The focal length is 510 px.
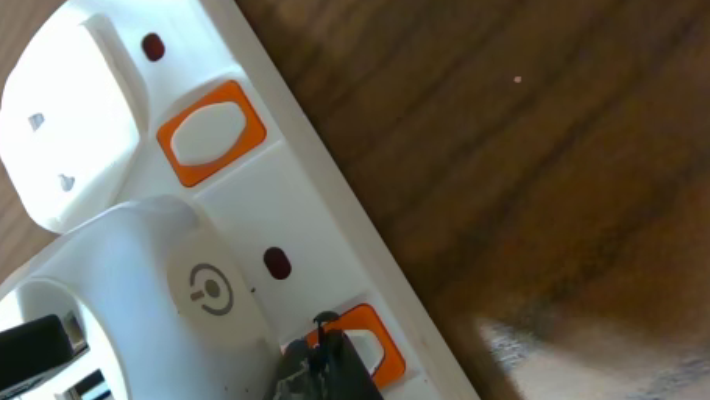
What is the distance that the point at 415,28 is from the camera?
0.108 m

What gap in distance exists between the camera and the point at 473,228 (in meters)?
0.109

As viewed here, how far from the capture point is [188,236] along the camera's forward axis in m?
0.084

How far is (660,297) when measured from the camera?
9.8 centimetres

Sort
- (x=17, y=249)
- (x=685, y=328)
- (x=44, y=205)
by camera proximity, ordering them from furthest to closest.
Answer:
(x=17, y=249)
(x=44, y=205)
(x=685, y=328)

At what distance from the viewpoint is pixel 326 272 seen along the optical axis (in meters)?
0.101

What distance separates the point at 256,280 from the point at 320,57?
5.3cm

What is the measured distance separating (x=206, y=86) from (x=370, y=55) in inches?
1.43

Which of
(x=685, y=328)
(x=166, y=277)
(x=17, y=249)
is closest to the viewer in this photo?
(x=166, y=277)

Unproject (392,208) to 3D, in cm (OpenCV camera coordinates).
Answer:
(0.8, 0.2, 11.5)

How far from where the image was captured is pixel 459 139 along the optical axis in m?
0.108

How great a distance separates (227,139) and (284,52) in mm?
30

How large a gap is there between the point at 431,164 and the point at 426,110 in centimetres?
1.2

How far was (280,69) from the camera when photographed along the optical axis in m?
0.121

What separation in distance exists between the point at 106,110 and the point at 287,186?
0.146 ft

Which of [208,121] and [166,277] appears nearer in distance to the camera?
[166,277]

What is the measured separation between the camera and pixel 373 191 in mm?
116

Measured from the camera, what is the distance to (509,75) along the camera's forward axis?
4.03 inches

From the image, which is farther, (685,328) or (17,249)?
(17,249)

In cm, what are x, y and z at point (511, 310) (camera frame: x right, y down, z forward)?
(3.2, 2.3, 10.8)

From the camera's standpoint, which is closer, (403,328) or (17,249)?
(403,328)

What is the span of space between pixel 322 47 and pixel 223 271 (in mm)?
58

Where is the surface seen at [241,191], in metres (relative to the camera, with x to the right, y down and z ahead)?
(-0.024, -0.002, 0.103)
